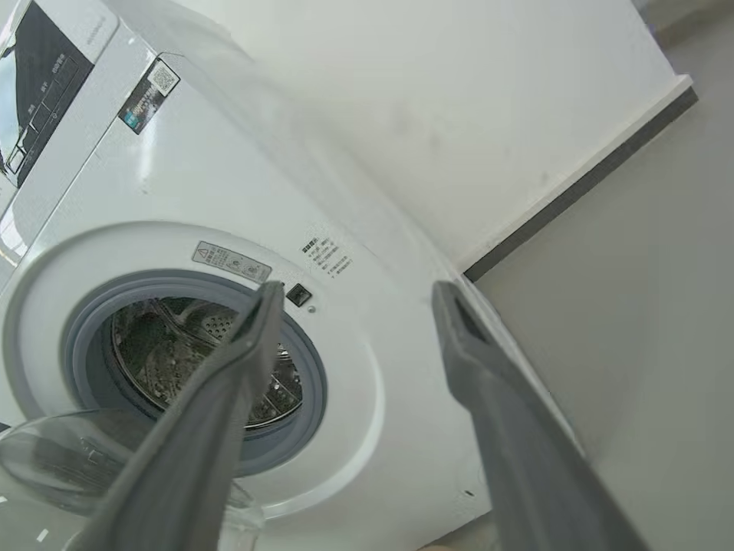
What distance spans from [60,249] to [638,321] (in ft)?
2.76

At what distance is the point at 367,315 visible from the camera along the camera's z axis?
0.42 meters

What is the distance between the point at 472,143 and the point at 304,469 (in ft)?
2.59

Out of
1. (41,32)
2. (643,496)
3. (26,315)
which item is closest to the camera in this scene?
(41,32)

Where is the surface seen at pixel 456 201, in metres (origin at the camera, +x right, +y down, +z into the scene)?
(0.228, -0.191, 0.990)

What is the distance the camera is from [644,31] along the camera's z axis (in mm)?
836

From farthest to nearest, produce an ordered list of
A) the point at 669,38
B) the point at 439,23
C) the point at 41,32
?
1. the point at 669,38
2. the point at 439,23
3. the point at 41,32

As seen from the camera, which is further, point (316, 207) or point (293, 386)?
point (293, 386)

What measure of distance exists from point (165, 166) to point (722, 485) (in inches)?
27.85

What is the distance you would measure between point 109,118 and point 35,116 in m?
0.08

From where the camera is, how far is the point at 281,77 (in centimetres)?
84.9

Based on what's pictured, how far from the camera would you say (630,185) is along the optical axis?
2.913ft

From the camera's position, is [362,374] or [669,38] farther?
[669,38]

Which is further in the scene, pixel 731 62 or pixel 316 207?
pixel 731 62

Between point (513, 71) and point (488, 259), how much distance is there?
455mm

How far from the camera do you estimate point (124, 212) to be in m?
0.36

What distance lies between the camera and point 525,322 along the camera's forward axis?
84.8cm

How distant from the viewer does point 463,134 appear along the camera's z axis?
3.017ft

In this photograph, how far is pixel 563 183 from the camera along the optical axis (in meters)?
0.96

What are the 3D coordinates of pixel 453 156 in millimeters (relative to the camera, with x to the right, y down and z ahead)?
(210, -293, 941)

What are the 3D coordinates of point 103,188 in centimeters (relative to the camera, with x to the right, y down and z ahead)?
(-25.7, -8.5, 35.4)

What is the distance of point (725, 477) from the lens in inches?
17.58

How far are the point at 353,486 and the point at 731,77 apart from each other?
1.19 m
